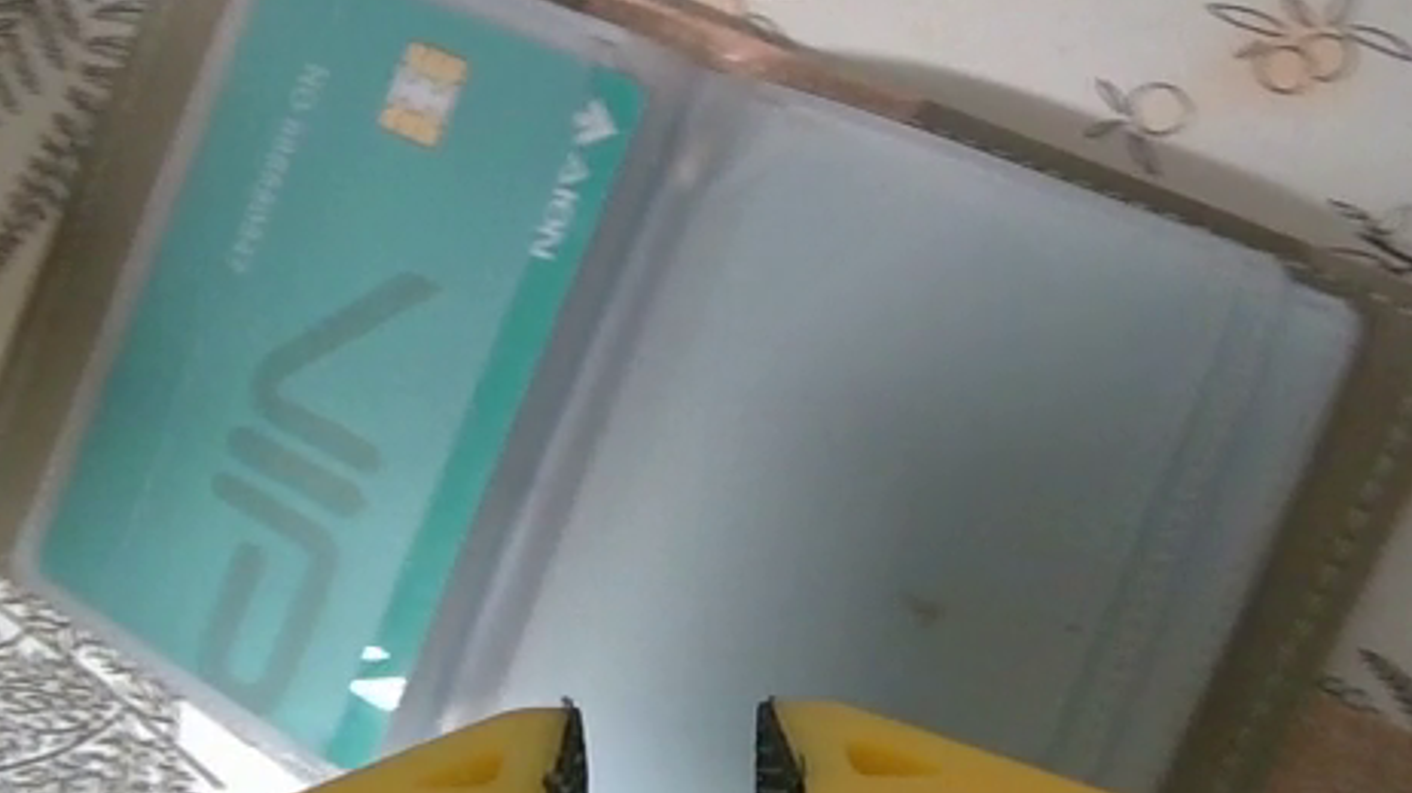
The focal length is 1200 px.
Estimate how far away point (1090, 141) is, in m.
0.129
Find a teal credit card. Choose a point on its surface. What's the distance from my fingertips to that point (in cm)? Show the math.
Where the fingertips would meet: at (673, 758), depth ≈ 9.3 cm
Teal credit card: at (376, 236), depth ≈ 14.0 cm
Ahead = object depth - fingertip depth = 14.0 - 9.3 = 4.7 cm
Right of the fingertips ≈ -3.4 cm
Down from the fingertips ≈ -4.4 cm
Distance = √(ahead² + right² + down²) = √(4.7² + (-3.4)² + (-4.4)²) = 7.3 cm
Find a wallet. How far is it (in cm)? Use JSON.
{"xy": [510, 337], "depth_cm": 13.4}
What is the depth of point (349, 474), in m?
0.140
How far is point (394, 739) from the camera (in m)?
0.137
